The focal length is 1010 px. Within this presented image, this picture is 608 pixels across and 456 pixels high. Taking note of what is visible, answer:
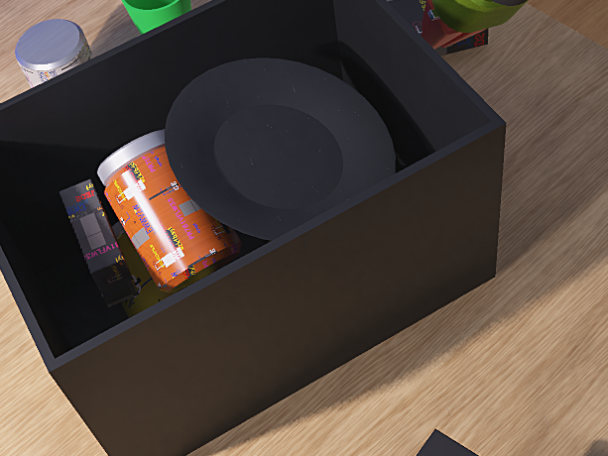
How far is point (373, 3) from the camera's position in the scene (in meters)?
0.861

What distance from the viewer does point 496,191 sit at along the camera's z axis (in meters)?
0.830

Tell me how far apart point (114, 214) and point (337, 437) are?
12.54 inches

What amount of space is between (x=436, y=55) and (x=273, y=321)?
0.250 metres

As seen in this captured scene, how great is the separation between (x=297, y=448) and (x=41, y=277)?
0.320m

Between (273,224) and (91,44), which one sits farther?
(91,44)

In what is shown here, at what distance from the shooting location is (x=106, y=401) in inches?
29.53

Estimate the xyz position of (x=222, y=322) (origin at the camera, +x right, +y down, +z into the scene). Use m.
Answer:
(-0.061, 0.071, 0.755)

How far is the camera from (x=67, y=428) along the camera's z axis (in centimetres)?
90.4

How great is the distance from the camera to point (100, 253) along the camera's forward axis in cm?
82.7

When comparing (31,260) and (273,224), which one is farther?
(31,260)

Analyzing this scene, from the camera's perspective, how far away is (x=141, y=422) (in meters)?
0.798

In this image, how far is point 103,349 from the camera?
700 mm

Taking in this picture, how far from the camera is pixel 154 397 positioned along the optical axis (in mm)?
780

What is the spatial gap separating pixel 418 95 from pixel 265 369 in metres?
0.268

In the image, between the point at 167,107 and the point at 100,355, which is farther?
the point at 167,107

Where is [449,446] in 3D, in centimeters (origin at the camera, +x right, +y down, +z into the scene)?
(10.7, 16.1, 74.6)
